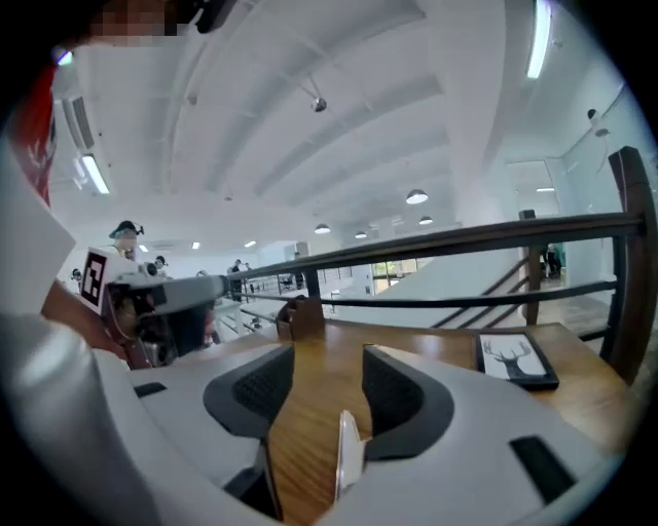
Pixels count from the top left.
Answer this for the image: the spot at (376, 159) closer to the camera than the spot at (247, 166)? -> no
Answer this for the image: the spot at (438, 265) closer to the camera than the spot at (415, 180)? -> yes
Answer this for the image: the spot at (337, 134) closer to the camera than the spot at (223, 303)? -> no
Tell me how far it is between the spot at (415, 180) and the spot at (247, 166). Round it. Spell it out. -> five hundred five centimetres
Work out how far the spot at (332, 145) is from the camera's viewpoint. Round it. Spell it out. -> three hundred eight centimetres
